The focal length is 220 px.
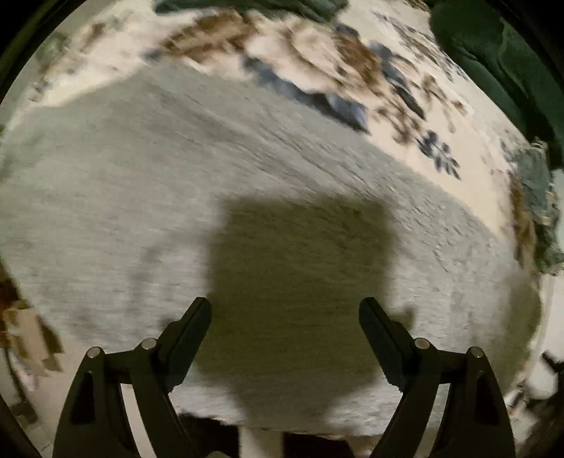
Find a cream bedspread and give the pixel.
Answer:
(415, 45)

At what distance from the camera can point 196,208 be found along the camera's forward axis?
5.76 inches

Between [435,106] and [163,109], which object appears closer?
[163,109]

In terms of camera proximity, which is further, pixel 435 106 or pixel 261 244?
pixel 435 106

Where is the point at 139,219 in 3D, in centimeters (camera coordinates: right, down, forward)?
(-11.1, -1.4, 13.9)

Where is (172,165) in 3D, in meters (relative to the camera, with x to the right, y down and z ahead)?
(-0.088, -0.057, 0.148)

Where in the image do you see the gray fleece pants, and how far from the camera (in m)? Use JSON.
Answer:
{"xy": [148, 197], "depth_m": 0.142}

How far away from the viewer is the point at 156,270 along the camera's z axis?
13.7 cm

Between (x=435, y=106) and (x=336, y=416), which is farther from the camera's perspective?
(x=435, y=106)

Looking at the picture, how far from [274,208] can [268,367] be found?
119 millimetres

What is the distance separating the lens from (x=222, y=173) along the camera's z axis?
0.499 ft

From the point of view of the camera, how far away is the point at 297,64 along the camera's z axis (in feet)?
0.559

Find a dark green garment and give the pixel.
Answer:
(501, 66)

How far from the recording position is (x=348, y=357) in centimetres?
14.7

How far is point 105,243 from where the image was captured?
132 mm

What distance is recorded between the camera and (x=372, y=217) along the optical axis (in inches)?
6.38

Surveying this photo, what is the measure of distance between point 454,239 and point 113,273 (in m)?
0.315

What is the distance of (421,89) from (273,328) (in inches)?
13.08

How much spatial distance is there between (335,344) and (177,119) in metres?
0.228

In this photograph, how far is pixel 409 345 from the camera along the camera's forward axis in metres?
0.067
